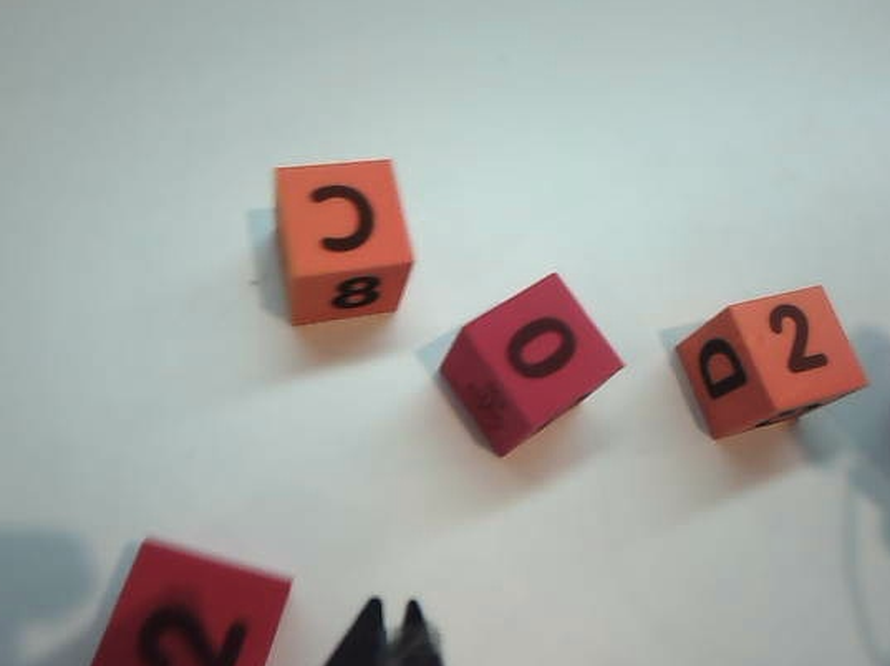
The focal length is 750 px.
Consider two statements: the orange cube at (342, 227) is to the right of the pink O-topped cube at (526, 360), and the orange cube at (342, 227) is to the left of the pink O-topped cube at (526, 360). Which statement fails, the first claim or the second claim?
The first claim
To keep a tool well away from the orange cube at (342, 227), on which side of the pink O-topped cube at (526, 360) should it wait, left or right in the image?
Right
